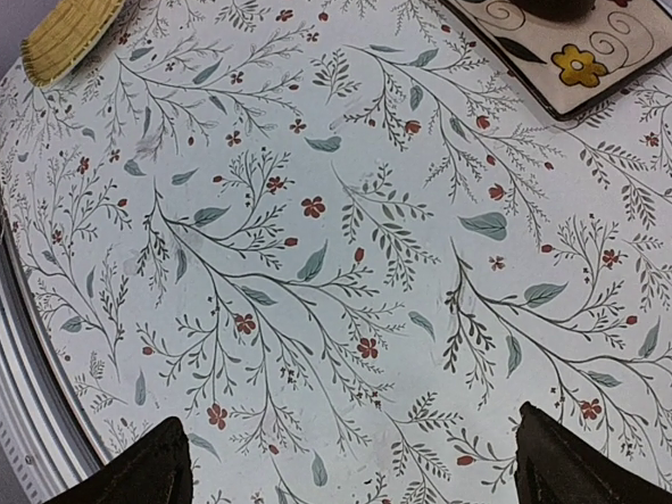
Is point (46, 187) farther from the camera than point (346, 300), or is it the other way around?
point (46, 187)
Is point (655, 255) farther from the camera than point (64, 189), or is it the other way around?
point (64, 189)
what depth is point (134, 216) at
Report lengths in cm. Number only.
30.5
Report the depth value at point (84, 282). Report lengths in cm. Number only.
30.5
